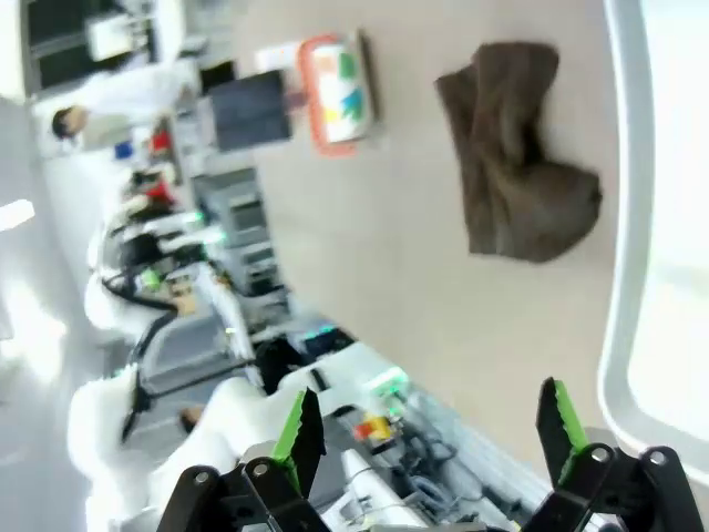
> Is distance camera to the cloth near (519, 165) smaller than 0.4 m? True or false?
true
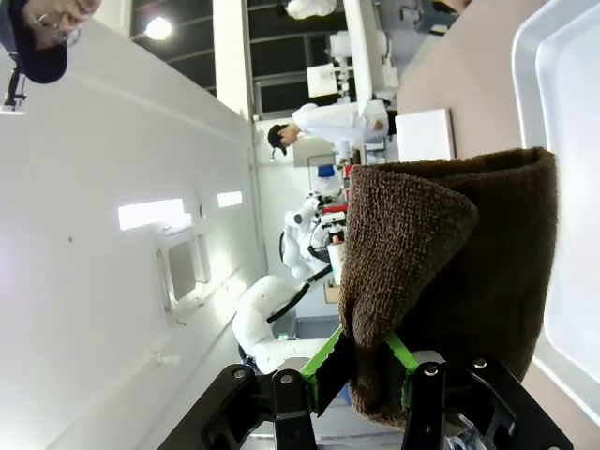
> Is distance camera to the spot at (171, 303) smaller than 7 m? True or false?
true
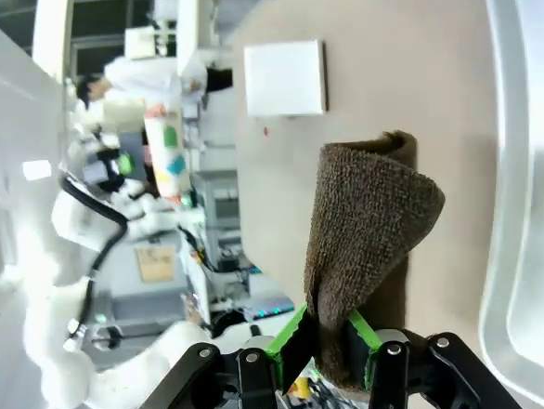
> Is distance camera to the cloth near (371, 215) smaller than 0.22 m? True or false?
true
